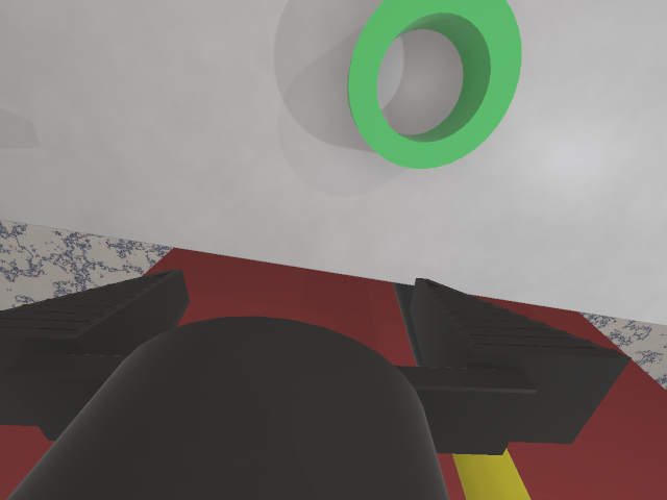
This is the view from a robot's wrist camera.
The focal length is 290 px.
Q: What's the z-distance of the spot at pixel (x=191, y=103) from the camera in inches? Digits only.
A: 9.7
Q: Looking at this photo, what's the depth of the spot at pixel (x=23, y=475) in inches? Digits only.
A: 14.4
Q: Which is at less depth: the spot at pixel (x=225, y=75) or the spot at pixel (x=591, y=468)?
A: spot at pixel (x=225, y=75)
